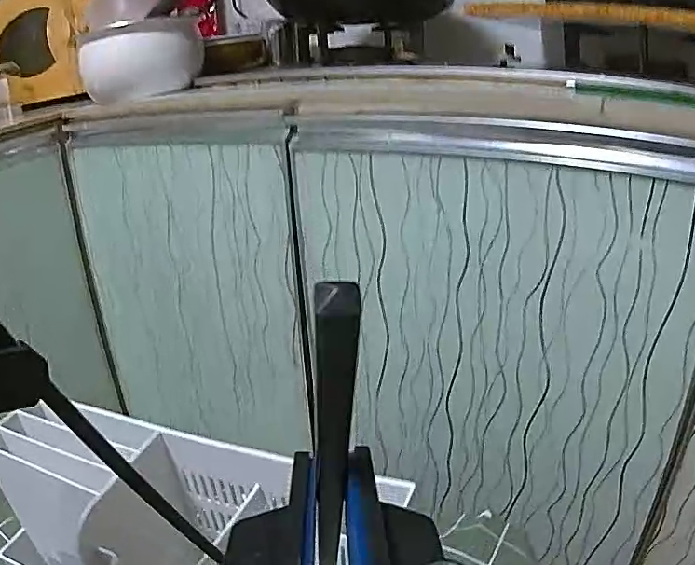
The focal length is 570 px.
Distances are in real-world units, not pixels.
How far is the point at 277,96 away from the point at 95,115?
33.5 centimetres

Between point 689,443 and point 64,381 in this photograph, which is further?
point 64,381

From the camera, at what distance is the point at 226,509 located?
0.29m

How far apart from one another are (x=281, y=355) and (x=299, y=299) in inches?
3.74

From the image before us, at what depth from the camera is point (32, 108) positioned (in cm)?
106.7

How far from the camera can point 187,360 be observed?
0.85m

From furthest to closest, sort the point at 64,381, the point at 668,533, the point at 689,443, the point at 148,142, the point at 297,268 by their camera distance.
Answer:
the point at 64,381 > the point at 148,142 > the point at 297,268 > the point at 668,533 > the point at 689,443

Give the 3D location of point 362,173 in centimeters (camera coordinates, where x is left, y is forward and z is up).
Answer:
(-1.6, 57.7, 11.1)

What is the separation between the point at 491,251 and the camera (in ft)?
1.75

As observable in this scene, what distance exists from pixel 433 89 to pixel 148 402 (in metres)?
0.74

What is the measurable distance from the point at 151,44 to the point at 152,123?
11.5 cm

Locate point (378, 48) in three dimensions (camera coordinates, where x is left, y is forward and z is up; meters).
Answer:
(-0.053, 0.880, 0.382)

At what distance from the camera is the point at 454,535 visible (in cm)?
42.9

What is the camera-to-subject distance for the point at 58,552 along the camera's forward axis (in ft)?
0.92

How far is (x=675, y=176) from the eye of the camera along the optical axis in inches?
16.27

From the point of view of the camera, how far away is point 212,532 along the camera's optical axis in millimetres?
307

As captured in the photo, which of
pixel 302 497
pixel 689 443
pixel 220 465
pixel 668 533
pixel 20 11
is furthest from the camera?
pixel 20 11

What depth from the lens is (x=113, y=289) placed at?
887mm

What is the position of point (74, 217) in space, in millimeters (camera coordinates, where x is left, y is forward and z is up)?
(450, 875, 115)

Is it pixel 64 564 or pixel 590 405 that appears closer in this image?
pixel 64 564

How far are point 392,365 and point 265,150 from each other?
28.2cm

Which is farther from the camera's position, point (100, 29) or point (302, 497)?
point (100, 29)

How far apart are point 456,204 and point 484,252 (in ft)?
0.17
